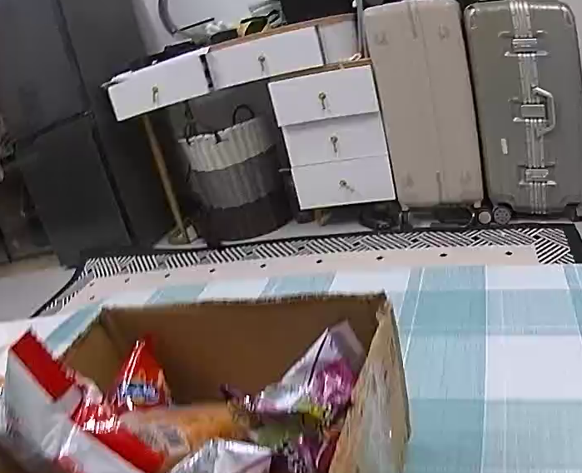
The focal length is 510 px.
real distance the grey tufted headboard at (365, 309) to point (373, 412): not in the image
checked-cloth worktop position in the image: (575, 385)
